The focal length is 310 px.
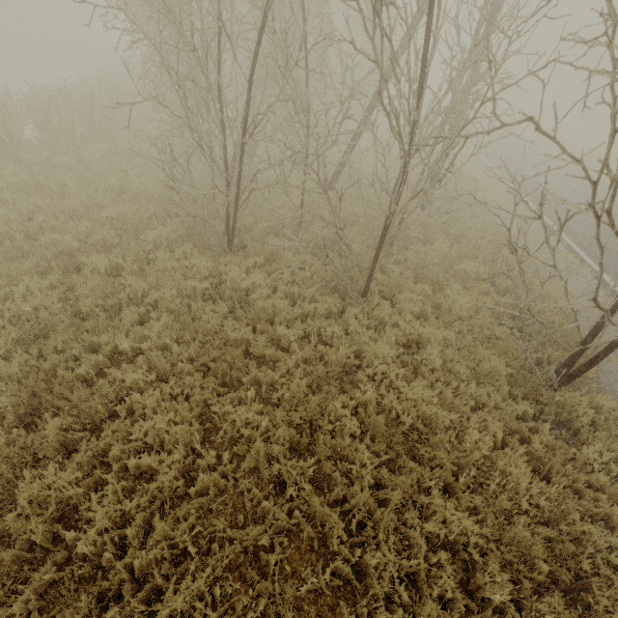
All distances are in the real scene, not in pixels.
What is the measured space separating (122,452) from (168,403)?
784 millimetres

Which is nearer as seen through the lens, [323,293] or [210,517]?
[210,517]

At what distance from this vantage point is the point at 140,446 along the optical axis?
4.09m

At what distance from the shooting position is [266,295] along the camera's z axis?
6.77 metres

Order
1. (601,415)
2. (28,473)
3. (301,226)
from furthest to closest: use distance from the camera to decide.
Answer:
(301,226) → (601,415) → (28,473)

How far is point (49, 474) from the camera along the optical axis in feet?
11.4

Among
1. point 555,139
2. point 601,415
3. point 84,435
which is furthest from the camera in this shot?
point 601,415

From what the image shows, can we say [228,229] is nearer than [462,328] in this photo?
No

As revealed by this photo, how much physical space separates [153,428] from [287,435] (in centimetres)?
180

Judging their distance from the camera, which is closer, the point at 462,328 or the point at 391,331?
the point at 391,331

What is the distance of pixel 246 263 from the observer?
24.0 feet

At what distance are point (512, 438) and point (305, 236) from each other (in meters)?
6.21

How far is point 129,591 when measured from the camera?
298 centimetres

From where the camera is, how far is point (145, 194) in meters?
9.06

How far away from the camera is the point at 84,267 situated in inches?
263

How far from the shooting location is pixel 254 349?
215 inches

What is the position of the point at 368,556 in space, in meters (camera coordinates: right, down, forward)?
(0.65, 2.70, 3.37)

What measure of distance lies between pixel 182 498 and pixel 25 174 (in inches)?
457

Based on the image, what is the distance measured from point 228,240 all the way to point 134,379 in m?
4.35

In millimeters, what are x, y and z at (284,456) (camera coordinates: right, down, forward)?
(-344, 2059, 4320)

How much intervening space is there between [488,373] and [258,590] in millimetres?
4690

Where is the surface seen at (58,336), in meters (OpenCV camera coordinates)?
(-4.02, 0.44, 4.96)
